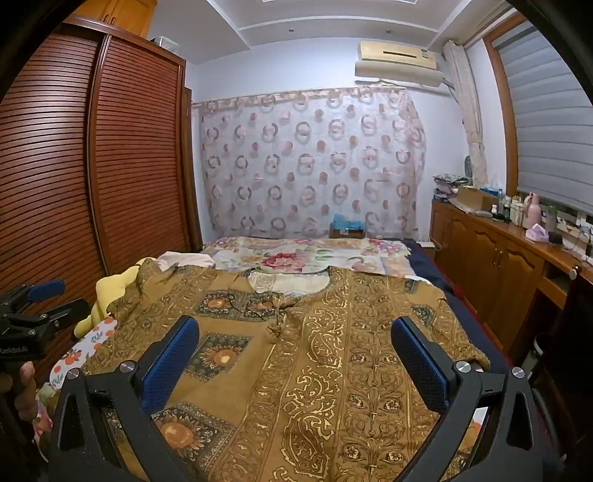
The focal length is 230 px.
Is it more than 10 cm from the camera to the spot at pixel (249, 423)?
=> Yes.
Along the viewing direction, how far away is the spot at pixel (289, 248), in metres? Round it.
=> Close to 1.45 m.
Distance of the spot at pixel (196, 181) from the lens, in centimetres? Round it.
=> Around 225 cm.
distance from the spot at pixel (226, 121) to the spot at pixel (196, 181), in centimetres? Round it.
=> approx 73 cm
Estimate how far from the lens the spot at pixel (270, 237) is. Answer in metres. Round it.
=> 2.36 m from the camera.
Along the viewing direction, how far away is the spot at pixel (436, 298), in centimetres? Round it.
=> The camera is 37 cm from the spot at pixel (436, 298).
